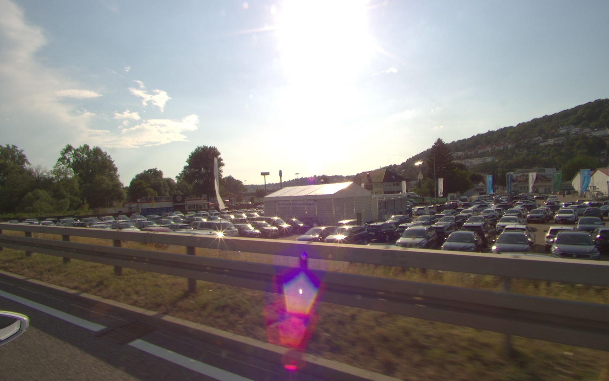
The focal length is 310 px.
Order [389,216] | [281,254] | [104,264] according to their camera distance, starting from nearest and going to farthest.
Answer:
1. [104,264]
2. [281,254]
3. [389,216]

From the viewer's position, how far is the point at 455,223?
30.8m

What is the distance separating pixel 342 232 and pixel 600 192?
83.0 meters

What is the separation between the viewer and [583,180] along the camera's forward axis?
5762 cm

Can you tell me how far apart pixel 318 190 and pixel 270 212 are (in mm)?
7473

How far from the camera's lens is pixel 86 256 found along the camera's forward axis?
5.69m

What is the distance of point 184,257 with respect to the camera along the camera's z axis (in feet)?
23.0

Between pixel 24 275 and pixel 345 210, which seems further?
pixel 345 210

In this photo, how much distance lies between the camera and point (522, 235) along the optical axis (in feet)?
56.0

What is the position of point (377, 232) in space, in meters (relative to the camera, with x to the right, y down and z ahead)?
(5.93, 2.80, 25.32)

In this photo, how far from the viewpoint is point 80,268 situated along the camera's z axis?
6411 millimetres

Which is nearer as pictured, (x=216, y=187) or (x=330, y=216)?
(x=216, y=187)

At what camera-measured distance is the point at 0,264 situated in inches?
287

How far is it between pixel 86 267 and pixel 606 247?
2414 centimetres

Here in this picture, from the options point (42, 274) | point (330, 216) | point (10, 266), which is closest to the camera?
point (42, 274)

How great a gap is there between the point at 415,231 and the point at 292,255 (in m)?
8.31

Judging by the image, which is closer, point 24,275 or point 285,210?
point 24,275

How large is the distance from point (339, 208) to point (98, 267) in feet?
108

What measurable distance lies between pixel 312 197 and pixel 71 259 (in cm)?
3358

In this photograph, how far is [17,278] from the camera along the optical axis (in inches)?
242

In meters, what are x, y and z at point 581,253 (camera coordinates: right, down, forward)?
(12.65, 2.51, 14.22)

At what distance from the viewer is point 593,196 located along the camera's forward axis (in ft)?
241

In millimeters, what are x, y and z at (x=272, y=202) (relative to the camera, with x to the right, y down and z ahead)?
(-4548, 784, 43336)
